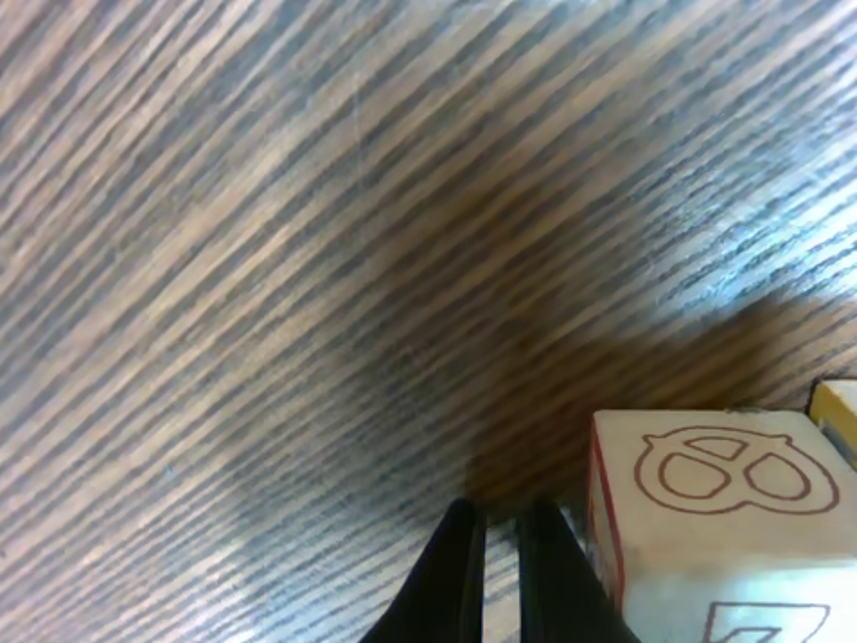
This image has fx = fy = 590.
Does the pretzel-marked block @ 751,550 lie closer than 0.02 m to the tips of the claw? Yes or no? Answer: no
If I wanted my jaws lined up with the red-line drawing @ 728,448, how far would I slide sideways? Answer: right 0.031 m
